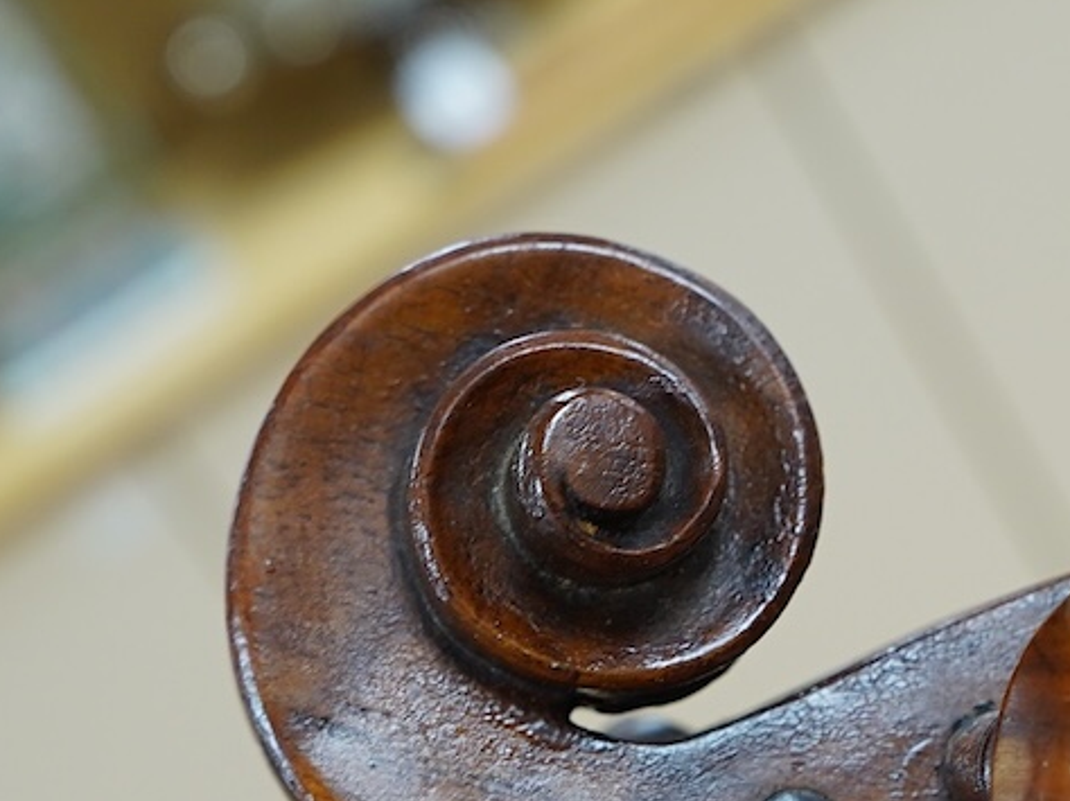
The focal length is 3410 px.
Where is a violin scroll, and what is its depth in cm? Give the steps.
Location: (599, 465)
Edge pixels: (488, 242), (703, 680)
Span in pixels = sqrt((703 - 488)^2 + (680 - 242)^2) = 488 px
Real span ≈ 3.8 cm
Depth = focal length * real span / span in pixels = 3410 * 3.8 / 488 = 26.6 cm
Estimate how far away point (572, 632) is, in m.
0.268
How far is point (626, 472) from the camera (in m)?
0.260
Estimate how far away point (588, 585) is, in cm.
26.5
